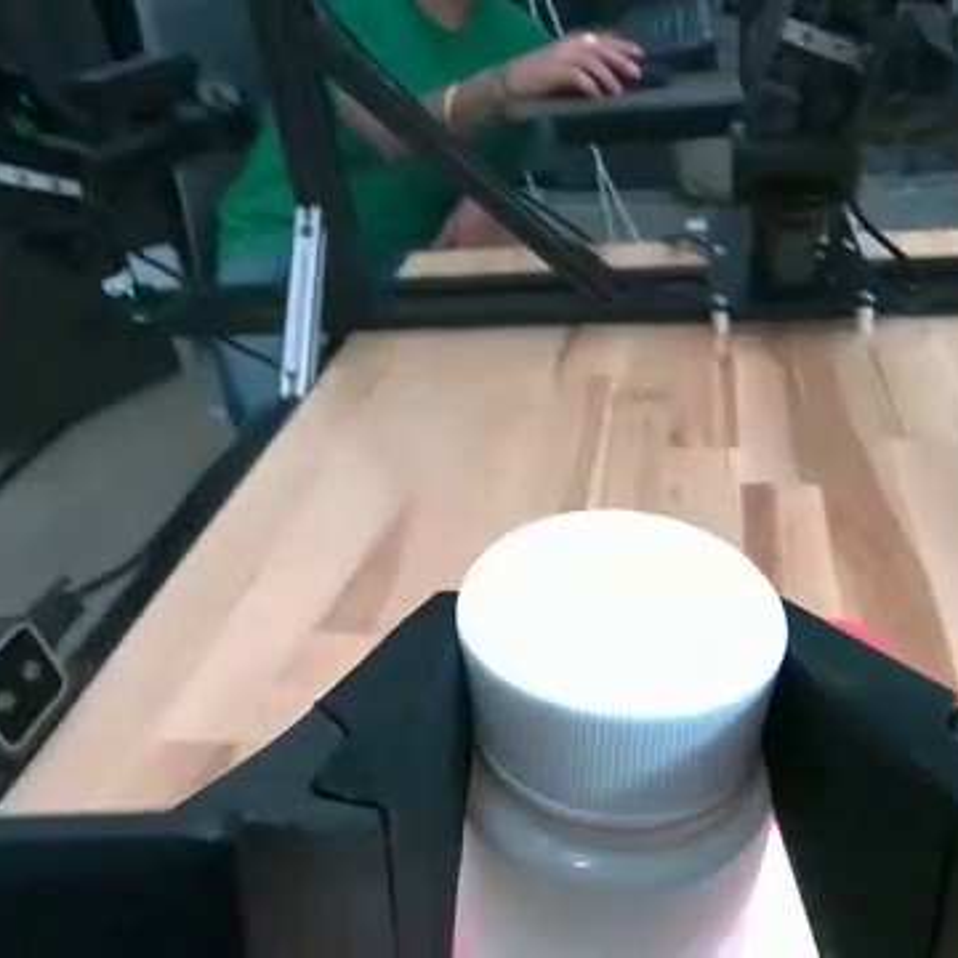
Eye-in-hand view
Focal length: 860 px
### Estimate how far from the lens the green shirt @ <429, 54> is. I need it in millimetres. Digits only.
1175

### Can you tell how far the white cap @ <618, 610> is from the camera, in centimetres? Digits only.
9.0

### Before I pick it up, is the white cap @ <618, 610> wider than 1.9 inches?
no

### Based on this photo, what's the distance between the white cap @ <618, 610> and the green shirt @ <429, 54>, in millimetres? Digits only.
1254

